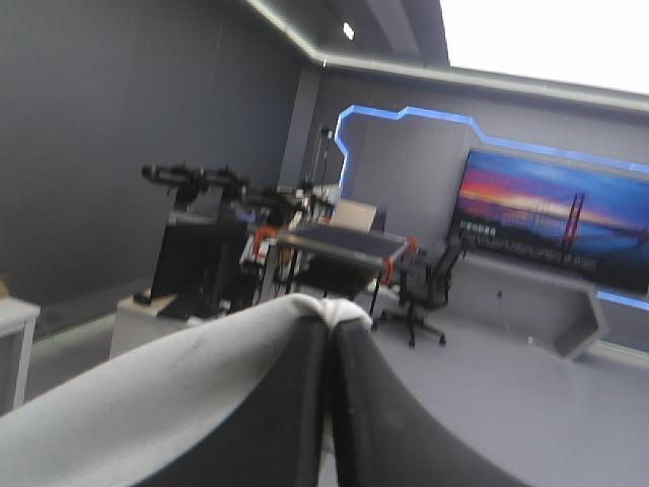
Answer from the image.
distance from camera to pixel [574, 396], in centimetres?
Roughly 342.4 centimetres
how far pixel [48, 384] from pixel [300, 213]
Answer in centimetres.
Roughly 152.3 centimetres
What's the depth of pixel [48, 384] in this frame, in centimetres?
Roughly 250.0 centimetres
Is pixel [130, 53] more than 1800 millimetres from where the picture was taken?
Yep
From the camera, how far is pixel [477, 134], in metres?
Roughly 4.516 metres
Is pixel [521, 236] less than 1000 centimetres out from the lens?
Yep
